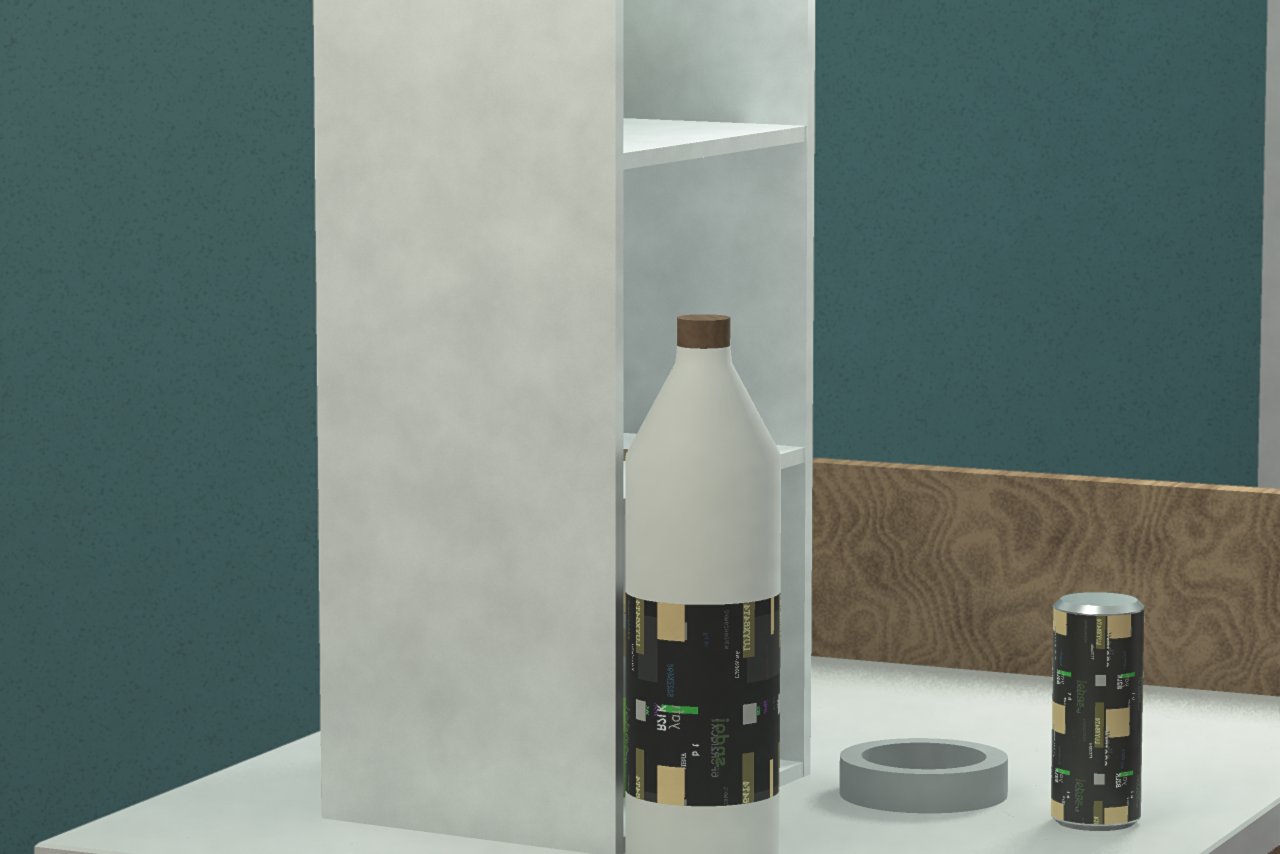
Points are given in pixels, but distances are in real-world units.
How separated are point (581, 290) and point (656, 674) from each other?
0.221 metres

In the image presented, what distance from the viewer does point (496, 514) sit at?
8.537 feet

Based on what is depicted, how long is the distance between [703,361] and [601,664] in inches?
7.37

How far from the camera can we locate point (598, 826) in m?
2.595

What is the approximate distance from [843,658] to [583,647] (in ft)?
2.018

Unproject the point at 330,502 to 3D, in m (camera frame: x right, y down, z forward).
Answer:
(-0.182, 0.044, 2.656)

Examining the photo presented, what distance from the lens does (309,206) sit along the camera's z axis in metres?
5.435

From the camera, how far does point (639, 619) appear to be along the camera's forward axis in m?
2.545

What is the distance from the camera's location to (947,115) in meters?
5.622

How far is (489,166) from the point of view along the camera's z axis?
257.5 centimetres

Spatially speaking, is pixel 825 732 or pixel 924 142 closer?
pixel 825 732

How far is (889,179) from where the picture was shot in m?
5.615

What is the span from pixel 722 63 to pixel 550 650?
1.317 feet

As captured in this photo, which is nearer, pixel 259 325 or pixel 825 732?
pixel 825 732

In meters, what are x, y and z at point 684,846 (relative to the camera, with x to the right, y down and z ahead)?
(0.025, 0.236, 2.546)

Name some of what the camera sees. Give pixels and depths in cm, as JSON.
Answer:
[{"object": "bottle", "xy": [702, 611], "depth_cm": 252.5}]

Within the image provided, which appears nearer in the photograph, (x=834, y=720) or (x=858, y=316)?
(x=834, y=720)

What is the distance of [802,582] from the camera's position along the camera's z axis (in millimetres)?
2782
